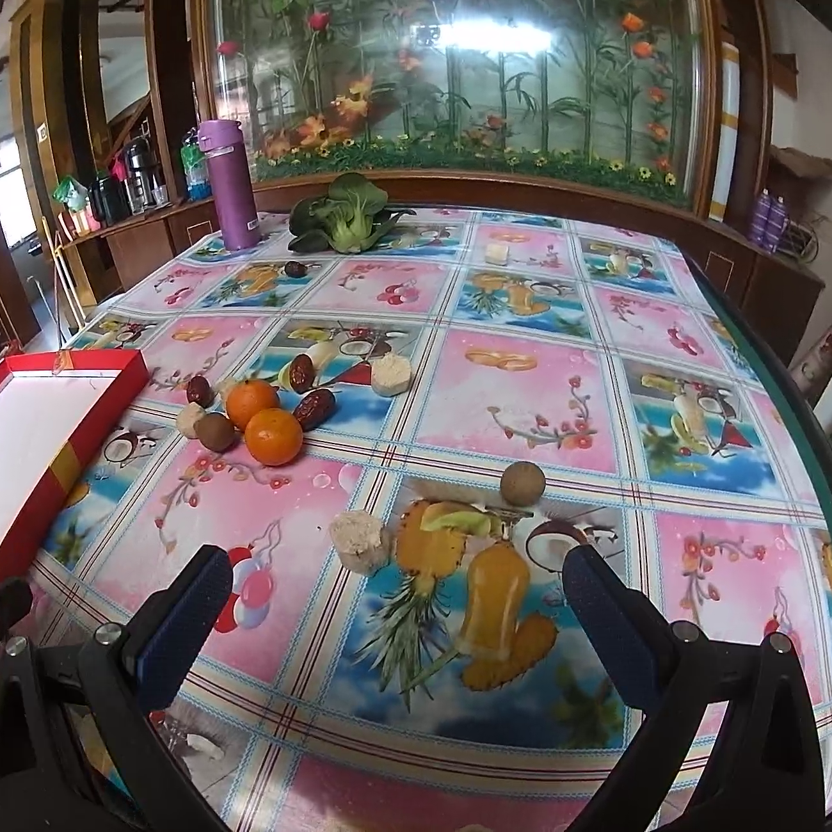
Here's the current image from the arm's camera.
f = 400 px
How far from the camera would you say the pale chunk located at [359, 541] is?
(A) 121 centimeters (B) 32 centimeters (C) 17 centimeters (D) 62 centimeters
(C)

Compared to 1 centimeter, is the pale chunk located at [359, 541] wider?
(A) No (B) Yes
(B)

